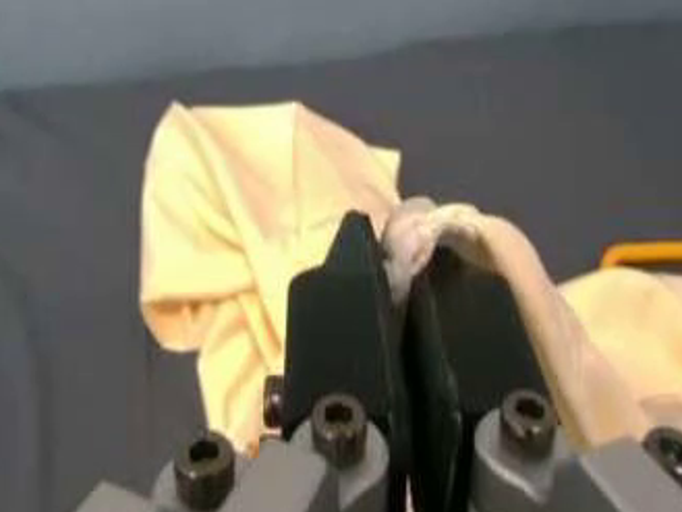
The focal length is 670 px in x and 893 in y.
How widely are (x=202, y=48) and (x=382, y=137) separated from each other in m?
0.177

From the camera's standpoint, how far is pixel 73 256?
1.562ft

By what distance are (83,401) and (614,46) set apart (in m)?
0.555

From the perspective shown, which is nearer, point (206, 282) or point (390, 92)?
point (206, 282)

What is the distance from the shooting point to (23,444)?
0.405m

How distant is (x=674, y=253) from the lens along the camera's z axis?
0.522 m

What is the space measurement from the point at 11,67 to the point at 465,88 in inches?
15.81

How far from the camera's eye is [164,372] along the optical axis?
1.443 ft

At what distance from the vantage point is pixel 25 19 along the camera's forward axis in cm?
54.6

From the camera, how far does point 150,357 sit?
444 millimetres

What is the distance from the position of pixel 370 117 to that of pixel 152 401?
267 mm

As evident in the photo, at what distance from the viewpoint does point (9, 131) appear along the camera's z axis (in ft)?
1.747

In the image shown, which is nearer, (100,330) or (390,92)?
(100,330)

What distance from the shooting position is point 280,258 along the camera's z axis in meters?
0.407

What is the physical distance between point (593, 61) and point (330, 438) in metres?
0.646

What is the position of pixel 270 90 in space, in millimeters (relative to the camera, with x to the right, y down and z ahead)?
(-64, -111, 603)

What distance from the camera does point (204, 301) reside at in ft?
1.381

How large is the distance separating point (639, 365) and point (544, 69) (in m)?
0.279

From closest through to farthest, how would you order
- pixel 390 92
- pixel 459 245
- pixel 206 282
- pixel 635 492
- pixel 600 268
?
pixel 635 492, pixel 459 245, pixel 206 282, pixel 600 268, pixel 390 92

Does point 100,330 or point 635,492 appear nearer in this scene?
point 635,492

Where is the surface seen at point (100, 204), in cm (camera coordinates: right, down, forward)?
(-18.3, -2.9, 50.4)

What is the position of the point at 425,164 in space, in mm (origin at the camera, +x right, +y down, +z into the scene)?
(69, -56, 558)

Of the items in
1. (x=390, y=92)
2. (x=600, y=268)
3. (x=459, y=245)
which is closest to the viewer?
(x=459, y=245)
